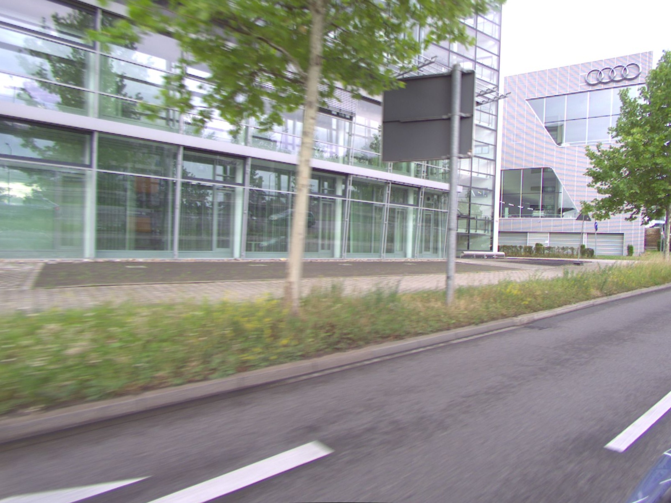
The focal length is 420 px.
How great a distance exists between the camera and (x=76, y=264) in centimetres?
1181

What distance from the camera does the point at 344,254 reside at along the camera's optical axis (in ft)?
65.8

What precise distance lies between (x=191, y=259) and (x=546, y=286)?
456 inches

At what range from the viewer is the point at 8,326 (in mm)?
4657

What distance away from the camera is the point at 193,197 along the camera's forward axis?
48586 millimetres

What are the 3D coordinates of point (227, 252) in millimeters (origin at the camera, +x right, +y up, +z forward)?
(-4403, -50, 17060)

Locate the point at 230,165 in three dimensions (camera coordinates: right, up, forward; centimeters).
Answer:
(-444, 348, 1756)

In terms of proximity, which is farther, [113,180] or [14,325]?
[113,180]

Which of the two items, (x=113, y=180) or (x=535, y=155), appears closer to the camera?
(x=113, y=180)

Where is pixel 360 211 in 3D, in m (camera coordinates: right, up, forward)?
(1.33, 2.02, 21.90)

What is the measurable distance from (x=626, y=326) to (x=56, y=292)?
10770mm

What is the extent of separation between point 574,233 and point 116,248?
179 ft

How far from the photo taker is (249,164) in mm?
17425

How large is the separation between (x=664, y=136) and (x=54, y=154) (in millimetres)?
24645

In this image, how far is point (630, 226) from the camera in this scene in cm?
4909

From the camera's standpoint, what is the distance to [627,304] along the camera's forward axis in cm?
1081

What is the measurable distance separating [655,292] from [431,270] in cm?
718

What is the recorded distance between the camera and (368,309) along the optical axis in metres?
6.81

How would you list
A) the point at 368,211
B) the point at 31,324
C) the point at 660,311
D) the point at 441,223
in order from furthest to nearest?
the point at 441,223, the point at 368,211, the point at 660,311, the point at 31,324

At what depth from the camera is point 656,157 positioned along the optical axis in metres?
19.3

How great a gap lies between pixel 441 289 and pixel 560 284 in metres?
4.25

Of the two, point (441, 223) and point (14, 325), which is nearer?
point (14, 325)

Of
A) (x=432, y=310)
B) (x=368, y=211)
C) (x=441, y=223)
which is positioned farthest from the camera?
(x=441, y=223)
